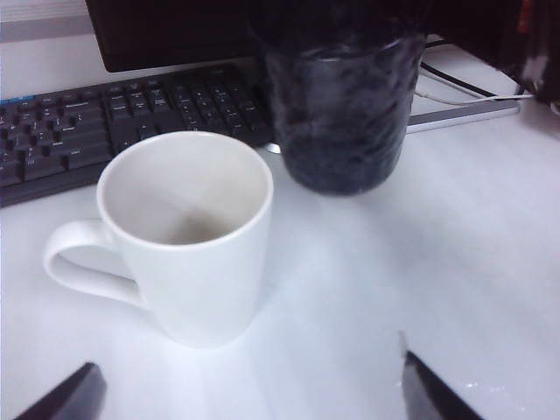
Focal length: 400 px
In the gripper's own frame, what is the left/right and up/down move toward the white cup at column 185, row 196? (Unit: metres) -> Left: 0.056 metres and down: 0.033 metres.
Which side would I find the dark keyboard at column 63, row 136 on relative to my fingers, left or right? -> Left.
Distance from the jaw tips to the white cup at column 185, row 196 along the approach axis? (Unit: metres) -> About 0.157 metres.
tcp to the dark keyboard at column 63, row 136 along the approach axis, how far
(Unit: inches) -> About 11.1 inches.
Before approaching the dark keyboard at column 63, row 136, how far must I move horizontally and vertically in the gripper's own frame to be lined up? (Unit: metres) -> Left: 0.195 metres and down: 0.036 metres.
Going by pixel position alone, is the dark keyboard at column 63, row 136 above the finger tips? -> Yes.
